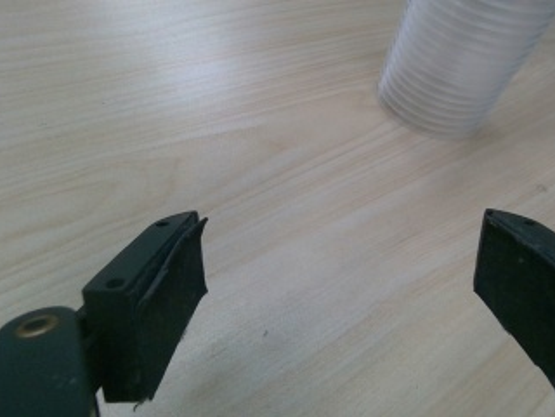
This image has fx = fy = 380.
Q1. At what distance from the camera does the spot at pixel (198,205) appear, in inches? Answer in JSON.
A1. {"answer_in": 6.7}

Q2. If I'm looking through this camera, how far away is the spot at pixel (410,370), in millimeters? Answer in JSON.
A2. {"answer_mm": 138}

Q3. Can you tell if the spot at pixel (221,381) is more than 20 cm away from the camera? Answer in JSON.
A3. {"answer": false}

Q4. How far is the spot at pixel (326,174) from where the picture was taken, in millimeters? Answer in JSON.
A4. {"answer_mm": 190}

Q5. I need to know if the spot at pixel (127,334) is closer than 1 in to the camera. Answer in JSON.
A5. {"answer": false}

